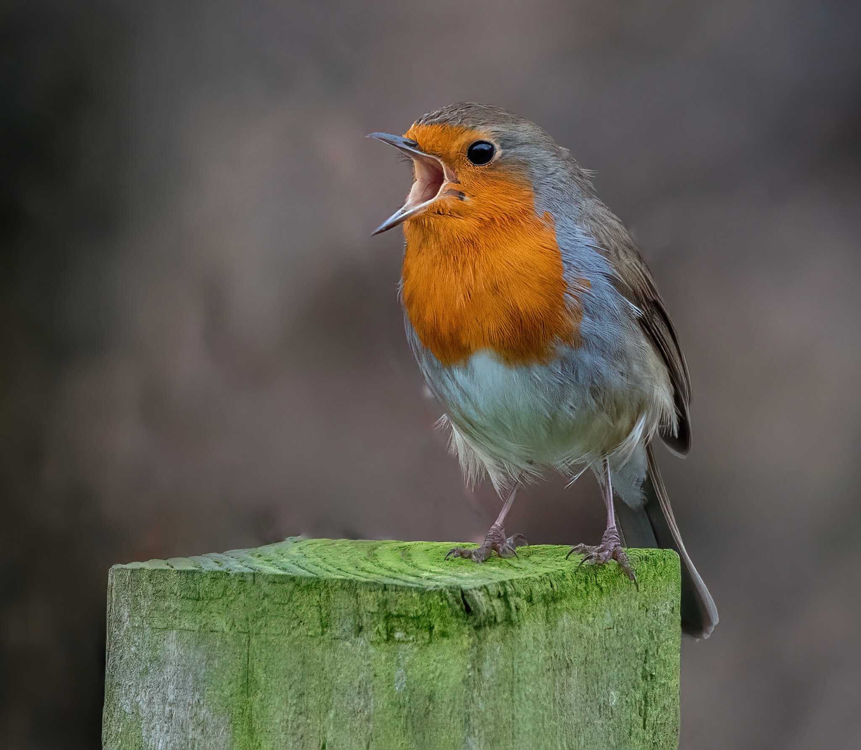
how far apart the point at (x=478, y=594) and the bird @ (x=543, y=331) Roughly 10.2 cm
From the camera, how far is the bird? Roughly 30.9 cm
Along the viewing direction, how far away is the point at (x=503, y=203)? Roughly 31.5 cm
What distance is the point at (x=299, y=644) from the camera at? Roughly 22.2 cm
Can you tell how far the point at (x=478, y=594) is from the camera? Roughly 21.7 cm
